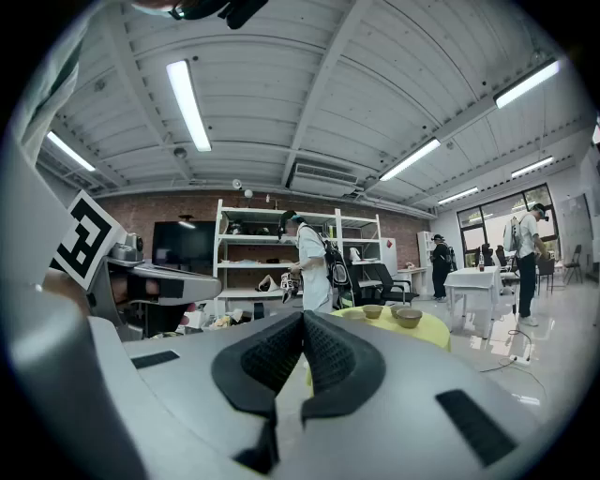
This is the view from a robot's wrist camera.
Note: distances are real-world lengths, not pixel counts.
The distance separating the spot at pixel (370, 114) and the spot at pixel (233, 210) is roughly 2.4 meters.
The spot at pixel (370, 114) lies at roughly 1.5 meters from the camera.
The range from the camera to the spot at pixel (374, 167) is 2.6 meters.
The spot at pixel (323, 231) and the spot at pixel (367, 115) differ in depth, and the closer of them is the spot at pixel (367, 115).
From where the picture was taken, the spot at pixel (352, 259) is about 2.6 meters away.
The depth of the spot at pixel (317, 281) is 1.1 meters.
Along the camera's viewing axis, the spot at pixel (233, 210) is 2.0 meters out.
